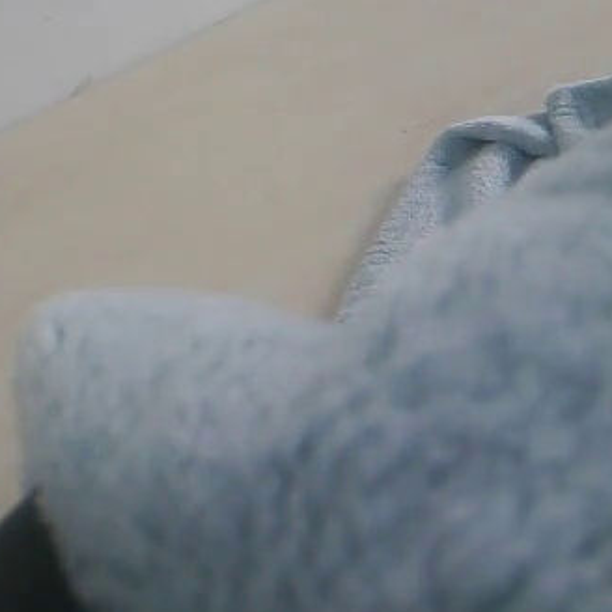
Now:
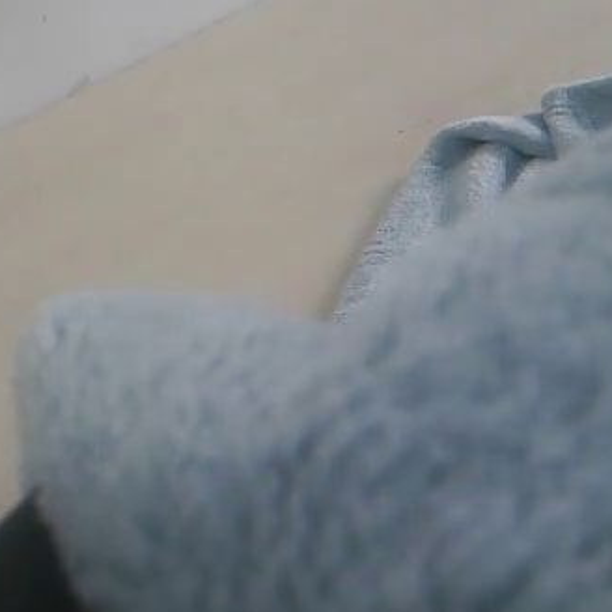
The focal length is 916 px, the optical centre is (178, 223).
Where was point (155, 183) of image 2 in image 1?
[158, 184]
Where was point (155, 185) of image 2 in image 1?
[158, 186]
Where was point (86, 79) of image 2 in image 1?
[89, 79]
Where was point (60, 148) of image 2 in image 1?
[63, 148]
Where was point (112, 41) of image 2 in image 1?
[115, 42]
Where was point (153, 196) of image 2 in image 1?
[156, 197]
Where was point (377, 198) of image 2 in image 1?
[381, 199]
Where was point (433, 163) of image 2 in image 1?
[438, 163]
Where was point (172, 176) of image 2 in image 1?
[175, 176]
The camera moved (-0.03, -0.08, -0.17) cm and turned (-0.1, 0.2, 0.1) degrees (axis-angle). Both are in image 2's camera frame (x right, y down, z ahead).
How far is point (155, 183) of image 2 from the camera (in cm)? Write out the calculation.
Same point in image 1: (158, 184)
Lens distortion: small
With the camera's turn undone = (158, 184) rotated by (0.1, -0.2, -0.1) degrees = (155, 182)
Shift in y = 182 - 183 = -1 px, too small to triangulate
Estimated depth: about 59.1 cm
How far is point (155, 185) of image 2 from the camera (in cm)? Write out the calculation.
Same point in image 1: (158, 186)
Lens distortion: small
With the camera's turn undone = (158, 186) rotated by (0.1, -0.2, -0.1) degrees = (155, 184)
Shift in y = 184 - 185 = -1 px, too small to triangulate
Estimated depth: about 58.9 cm
